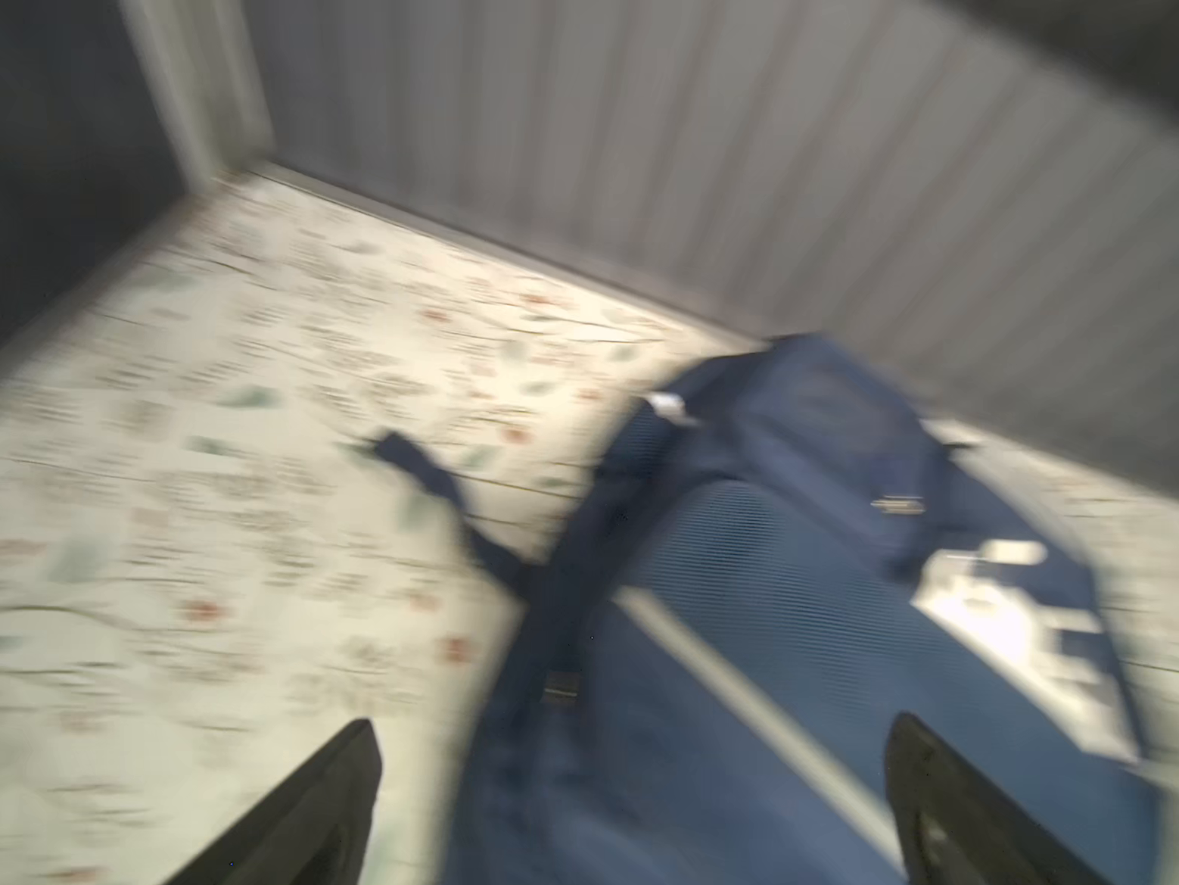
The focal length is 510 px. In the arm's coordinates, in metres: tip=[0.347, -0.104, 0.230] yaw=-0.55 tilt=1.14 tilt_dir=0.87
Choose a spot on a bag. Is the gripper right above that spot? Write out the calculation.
Bag: at (765, 628)
Spot straight below the gripper: (500, 818)
Error right in the picture ≈ 0.096 m
Error up in the picture ≈ 0.061 m
Picture right, in the arm's axes = (cos(yaw), sin(yaw)) = (cos(-0.55), sin(-0.55)) = (0.853, -0.523)
Picture up, in the arm's axes = (-sin(yaw), cos(yaw)) = (0.523, 0.853)
Move = error right * picture right + error up * picture up = 0.096 * (0.853, -0.523) + 0.061 * (0.523, 0.853) = (0.114, 0.002) m
Goal = tip + move = (0.347, -0.104) + (0.114, 0.002) = (0.461, -0.102) m
Length of the move = sqrt(0.114^2 + 0.002^2) = 0.114 m
Lined up (within 0.02 m)? 0.114 >= 0.02, so no
